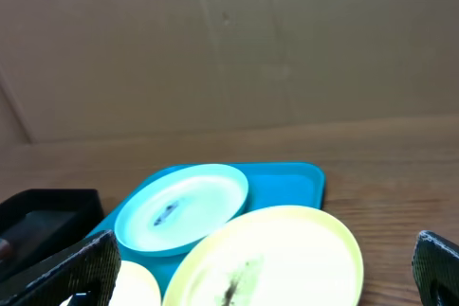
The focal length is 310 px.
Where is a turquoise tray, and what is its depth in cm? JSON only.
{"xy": [284, 183], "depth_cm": 44.8}
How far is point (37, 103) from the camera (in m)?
0.842
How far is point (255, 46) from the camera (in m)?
0.605
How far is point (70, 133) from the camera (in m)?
0.853
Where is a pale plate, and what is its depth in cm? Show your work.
Pixel: (281, 259)
Edges: (187, 256), (360, 256)
Size in the image = 360 - 187 = 173 px
Actual size ≈ 17.6 cm
Depth = focal length * actual size / size in the image = 310 * 17.6 / 173 = 31.5 cm
